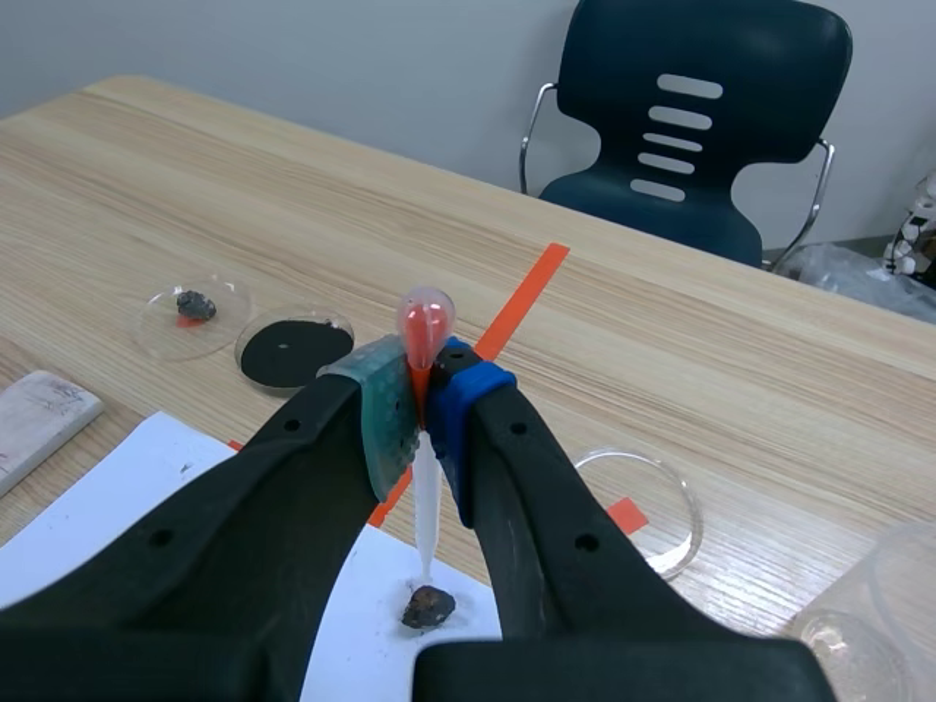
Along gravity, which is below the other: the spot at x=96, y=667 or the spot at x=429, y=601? spot at x=429, y=601
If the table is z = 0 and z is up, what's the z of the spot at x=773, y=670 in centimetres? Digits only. 29.0
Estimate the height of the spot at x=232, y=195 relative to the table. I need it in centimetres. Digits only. 0.0
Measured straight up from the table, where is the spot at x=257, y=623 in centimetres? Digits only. 26.0
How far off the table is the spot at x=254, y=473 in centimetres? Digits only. 27.1
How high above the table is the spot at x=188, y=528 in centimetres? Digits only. 27.5
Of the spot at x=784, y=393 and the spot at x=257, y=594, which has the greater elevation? spot at x=257, y=594
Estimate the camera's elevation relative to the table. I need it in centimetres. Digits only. 33.9
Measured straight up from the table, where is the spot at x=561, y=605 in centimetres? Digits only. 27.9
